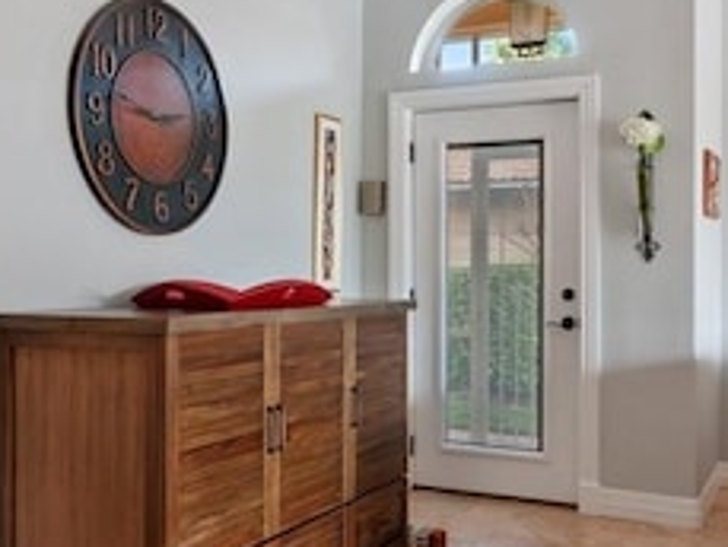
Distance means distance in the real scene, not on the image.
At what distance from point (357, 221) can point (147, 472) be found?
8.99 ft

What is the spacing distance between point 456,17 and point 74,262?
2753 mm

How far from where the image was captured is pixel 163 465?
8.90ft

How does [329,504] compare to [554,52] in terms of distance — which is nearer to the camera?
[329,504]

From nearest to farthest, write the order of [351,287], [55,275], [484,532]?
[55,275] → [484,532] → [351,287]

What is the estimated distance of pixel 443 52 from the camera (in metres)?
5.25

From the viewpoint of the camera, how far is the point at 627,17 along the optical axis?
15.3 ft

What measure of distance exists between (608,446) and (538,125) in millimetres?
1548

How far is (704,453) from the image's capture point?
479 cm

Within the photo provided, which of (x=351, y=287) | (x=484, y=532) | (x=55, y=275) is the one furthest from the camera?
(x=351, y=287)

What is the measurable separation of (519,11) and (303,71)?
48.1 inches

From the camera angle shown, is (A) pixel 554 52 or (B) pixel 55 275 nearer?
(B) pixel 55 275

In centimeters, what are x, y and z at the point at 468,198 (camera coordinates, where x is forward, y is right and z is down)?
(511, 53, -39)

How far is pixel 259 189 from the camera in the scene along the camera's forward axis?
4.37 metres

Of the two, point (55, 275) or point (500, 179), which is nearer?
point (55, 275)

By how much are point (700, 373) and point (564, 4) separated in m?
1.84

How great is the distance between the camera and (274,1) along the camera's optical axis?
14.7ft

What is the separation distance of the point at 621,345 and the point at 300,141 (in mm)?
1757

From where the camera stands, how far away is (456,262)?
16.9 ft

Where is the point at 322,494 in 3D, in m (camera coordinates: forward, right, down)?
(3.52, -0.15, 0.75)

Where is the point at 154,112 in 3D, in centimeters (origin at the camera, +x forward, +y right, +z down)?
(363, -78, -60)

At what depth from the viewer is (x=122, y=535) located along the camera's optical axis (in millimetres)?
2786

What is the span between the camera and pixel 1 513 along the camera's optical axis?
3006 mm
